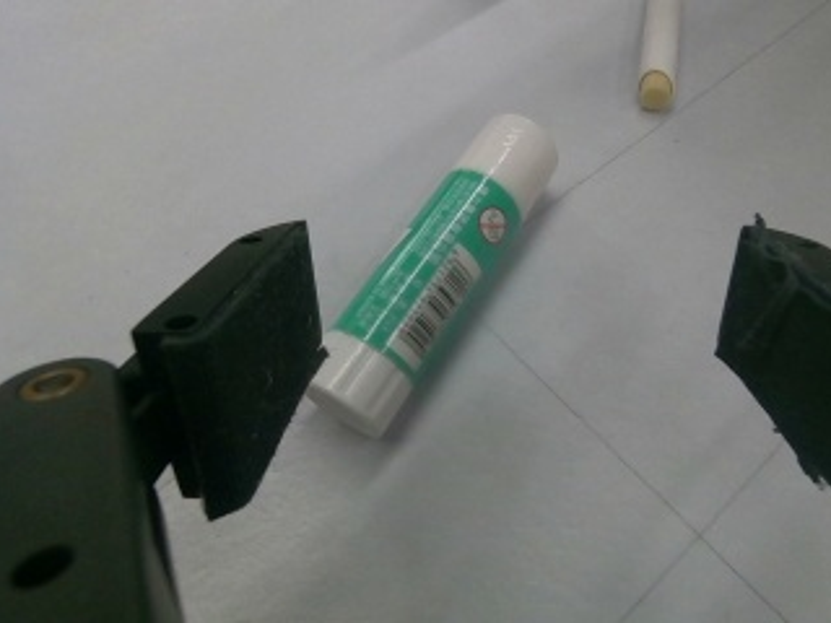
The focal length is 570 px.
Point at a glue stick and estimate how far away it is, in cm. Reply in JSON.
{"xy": [385, 336], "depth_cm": 13.0}
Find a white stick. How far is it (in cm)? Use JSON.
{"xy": [663, 68], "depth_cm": 19.1}
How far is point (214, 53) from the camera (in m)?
0.228
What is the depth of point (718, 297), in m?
0.158
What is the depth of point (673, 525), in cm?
12.9
